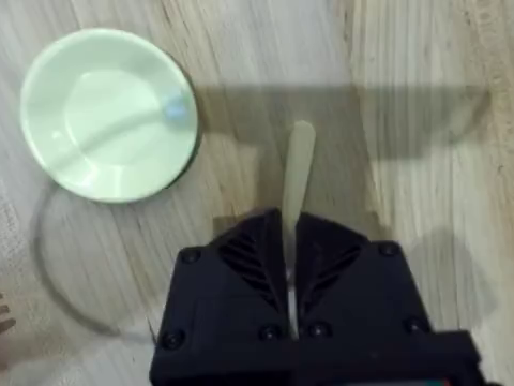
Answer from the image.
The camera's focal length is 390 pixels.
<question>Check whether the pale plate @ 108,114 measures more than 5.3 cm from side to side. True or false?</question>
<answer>True</answer>
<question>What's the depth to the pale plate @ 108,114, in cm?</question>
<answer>Around 18.8 cm</answer>
